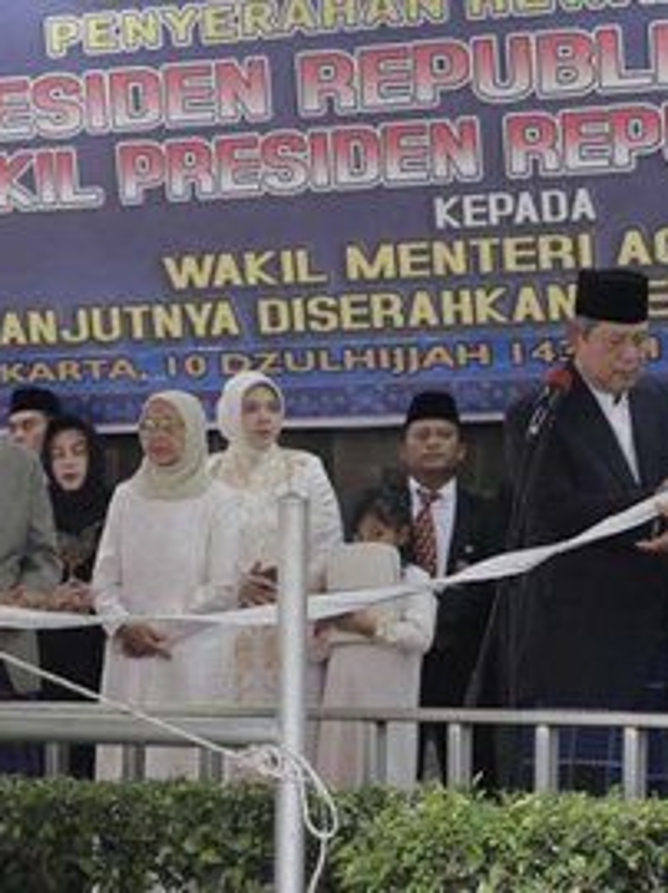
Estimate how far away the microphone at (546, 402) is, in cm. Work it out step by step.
Opposite edges: (569, 367), (526, 435)
Physical span across the line of sight ≈ 22.1 cm
Span in the image = √((569 - 526)² + (435 - 367)²) = 80 px
Focal length ≈ 2730 px
Depth = focal length × physical span / span in the image = 2730 × 22.1 / 80 = 754.2 cm
